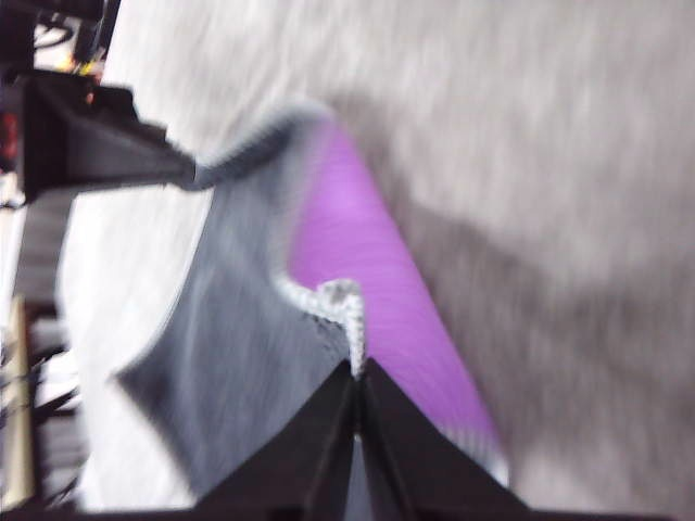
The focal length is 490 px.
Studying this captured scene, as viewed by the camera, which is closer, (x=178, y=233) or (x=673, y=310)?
(x=673, y=310)

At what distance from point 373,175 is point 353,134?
25mm

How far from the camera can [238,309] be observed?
259mm

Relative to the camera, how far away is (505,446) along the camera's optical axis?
0.427 feet

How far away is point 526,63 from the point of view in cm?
14.2

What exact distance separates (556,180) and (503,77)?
0.129ft

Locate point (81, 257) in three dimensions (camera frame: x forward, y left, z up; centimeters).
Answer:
(62.3, 34.7, 0.2)

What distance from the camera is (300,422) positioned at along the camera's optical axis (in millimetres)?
92

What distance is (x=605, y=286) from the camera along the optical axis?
0.380ft

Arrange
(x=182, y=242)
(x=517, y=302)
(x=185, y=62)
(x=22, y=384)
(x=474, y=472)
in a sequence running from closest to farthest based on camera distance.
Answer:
(x=474, y=472) → (x=517, y=302) → (x=182, y=242) → (x=185, y=62) → (x=22, y=384)

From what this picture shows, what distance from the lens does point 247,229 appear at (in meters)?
0.266

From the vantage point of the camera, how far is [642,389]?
10.7cm

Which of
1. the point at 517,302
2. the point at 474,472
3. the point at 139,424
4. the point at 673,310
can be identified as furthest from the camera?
the point at 139,424

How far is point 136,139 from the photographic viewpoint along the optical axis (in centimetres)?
21.2

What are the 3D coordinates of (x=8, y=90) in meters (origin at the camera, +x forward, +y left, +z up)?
(0.212, 0.151, 0.073)

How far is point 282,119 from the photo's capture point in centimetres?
23.5

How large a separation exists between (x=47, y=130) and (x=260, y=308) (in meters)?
0.123

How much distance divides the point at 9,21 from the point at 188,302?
172mm

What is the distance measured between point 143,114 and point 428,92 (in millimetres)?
388

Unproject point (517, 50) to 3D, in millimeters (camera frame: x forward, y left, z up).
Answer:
(145, -47, 61)

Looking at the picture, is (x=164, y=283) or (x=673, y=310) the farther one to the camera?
(x=164, y=283)

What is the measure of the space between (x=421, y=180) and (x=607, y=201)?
0.208 feet

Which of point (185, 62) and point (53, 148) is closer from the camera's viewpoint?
point (53, 148)
